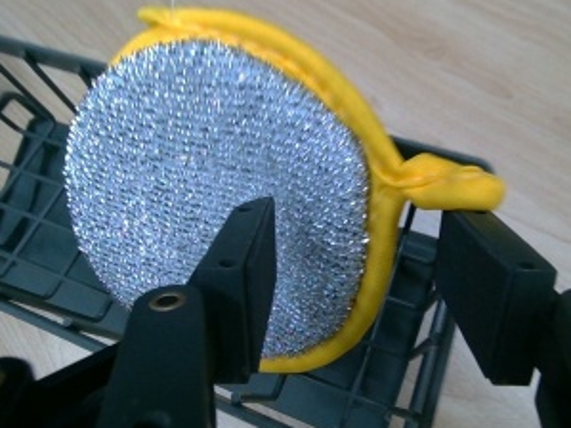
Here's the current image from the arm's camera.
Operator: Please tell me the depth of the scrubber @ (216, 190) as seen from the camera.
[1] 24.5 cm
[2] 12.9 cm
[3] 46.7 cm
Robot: [2] 12.9 cm
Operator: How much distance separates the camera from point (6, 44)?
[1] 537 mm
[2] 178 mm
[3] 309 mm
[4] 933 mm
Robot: [2] 178 mm
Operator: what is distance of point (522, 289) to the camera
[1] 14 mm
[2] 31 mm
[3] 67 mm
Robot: [3] 67 mm
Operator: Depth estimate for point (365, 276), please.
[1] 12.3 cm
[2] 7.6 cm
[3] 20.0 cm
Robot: [1] 12.3 cm
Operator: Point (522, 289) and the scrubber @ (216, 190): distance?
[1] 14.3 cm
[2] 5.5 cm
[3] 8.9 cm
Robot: [3] 8.9 cm
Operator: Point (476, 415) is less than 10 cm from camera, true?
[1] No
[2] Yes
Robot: [1] No
